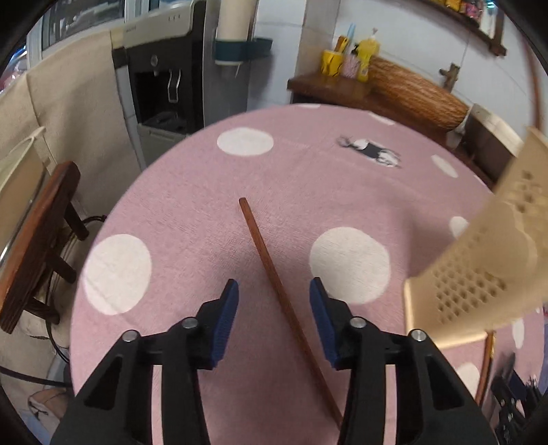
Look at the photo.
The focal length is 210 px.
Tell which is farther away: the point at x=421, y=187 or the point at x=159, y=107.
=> Probably the point at x=159, y=107.
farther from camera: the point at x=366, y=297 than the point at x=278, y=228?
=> no
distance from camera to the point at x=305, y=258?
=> Somewhere near 15.4 centimetres.
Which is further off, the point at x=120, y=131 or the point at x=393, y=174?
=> Probably the point at x=120, y=131.
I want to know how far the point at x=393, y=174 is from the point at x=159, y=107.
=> My estimate is 74.7 centimetres.
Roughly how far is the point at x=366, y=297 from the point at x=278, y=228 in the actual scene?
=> ~8.8 centimetres
